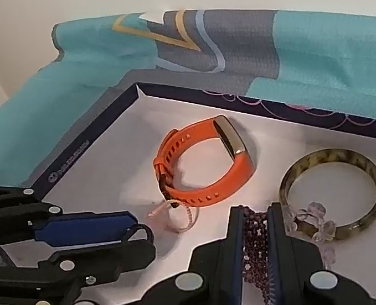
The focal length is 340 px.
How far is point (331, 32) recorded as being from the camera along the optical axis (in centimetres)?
24.6

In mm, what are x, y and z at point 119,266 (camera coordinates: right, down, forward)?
(-36, 58, 164)

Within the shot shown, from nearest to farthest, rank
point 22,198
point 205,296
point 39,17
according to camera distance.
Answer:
point 205,296
point 22,198
point 39,17

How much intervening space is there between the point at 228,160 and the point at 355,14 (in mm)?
161

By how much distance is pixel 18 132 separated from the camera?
391 mm

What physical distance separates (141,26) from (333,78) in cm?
24.3

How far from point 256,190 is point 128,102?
150 mm

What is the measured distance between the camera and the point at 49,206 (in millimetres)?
186

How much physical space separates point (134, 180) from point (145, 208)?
1.19 inches

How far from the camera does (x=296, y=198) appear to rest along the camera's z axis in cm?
19.1

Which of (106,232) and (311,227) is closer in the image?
(311,227)

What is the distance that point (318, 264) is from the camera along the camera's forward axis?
85mm

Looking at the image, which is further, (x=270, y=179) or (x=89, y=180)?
(x=89, y=180)

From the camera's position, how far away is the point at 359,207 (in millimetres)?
170

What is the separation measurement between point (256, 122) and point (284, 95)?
0.051 meters

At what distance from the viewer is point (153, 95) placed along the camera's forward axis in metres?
0.295

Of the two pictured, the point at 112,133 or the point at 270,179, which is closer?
the point at 270,179

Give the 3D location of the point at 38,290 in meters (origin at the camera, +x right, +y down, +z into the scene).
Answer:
(-0.067, 0.059, 0.129)

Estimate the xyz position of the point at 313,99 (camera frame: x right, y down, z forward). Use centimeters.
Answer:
(9.8, -4.2, 25.3)

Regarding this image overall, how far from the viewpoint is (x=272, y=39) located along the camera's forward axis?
28.5 centimetres

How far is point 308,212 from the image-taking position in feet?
0.550

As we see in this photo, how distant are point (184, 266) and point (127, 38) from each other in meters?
0.328

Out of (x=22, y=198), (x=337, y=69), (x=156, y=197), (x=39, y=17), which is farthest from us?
(x=39, y=17)
